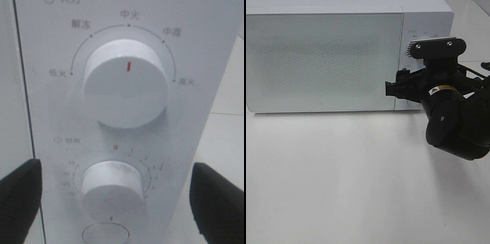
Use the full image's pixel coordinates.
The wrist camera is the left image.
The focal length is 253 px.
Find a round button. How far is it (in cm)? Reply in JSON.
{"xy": [106, 234], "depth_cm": 19.2}
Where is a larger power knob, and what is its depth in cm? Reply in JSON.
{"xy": [125, 84], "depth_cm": 10.5}
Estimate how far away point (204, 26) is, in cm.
10.9
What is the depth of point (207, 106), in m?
0.13
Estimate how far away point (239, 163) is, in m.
0.34
